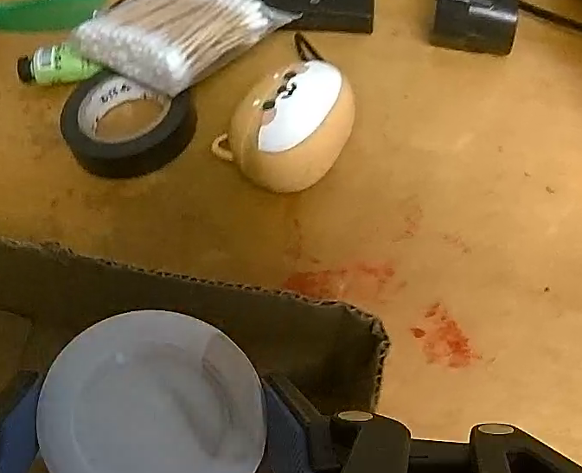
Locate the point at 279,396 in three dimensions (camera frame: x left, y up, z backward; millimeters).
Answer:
(2, -29, -118)

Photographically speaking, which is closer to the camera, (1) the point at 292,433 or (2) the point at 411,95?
(1) the point at 292,433

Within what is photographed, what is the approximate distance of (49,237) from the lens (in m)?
0.312

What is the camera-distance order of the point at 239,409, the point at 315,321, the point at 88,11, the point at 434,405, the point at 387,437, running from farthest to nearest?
1. the point at 88,11
2. the point at 434,405
3. the point at 315,321
4. the point at 239,409
5. the point at 387,437

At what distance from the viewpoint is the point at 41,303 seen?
253 millimetres

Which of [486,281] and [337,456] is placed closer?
[337,456]

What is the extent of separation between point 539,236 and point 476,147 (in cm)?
5.7

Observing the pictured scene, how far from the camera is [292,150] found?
0.282m

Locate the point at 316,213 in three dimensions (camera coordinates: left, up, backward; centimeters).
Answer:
(-1.2, 1.1, -30.6)

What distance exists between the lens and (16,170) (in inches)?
13.38

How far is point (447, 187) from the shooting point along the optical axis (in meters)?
0.307

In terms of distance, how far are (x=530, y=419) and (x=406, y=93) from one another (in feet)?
0.591

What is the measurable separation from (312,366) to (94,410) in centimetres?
11.1

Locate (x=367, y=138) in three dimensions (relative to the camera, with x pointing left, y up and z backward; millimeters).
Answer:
(-39, 49, -326)

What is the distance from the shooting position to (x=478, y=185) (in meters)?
0.307

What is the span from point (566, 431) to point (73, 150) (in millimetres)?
270

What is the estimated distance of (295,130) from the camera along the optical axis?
0.924 feet

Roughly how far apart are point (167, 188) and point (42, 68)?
4.54 inches

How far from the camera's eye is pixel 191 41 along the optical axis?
30.5cm

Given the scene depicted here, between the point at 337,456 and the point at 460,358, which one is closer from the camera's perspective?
the point at 337,456

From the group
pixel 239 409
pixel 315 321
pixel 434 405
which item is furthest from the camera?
pixel 434 405

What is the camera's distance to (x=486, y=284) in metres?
0.279

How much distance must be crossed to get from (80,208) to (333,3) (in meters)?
0.188
